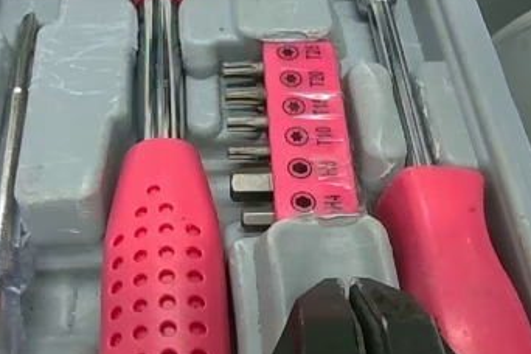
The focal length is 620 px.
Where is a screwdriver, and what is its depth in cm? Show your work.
Position in the image: (429, 210)
Opposite edges: (403, 285), (496, 255)
Span in pixels = sqrt((496 - 403)**2 + (285 - 255)**2) = 98 px
Physical span ~ 1.7 cm
Distance from the camera = focal length * physical span / span in pixels = 620 * 1.7 / 98 = 10.8 cm
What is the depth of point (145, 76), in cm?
12.7
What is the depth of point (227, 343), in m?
0.10
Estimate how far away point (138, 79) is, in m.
0.13
